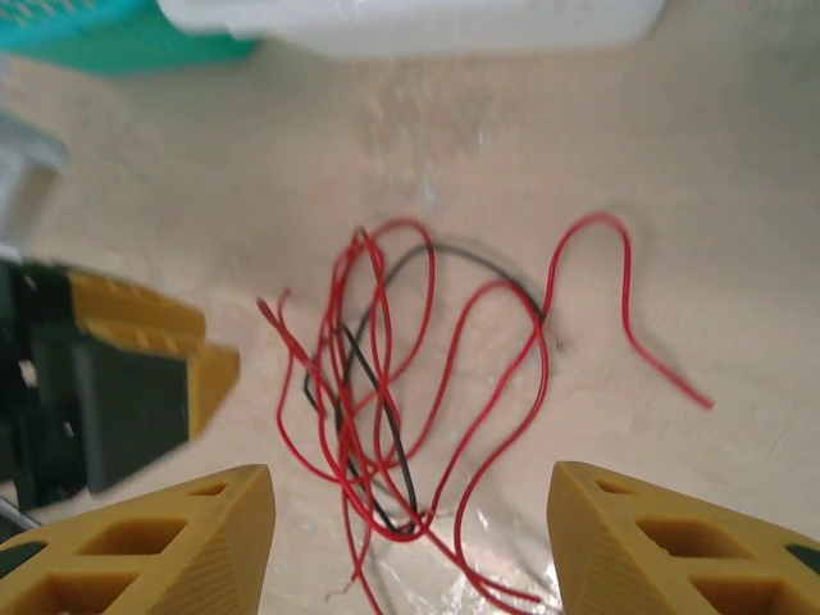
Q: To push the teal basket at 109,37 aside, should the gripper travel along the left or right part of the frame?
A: left
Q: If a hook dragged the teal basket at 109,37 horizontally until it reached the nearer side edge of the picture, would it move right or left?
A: left
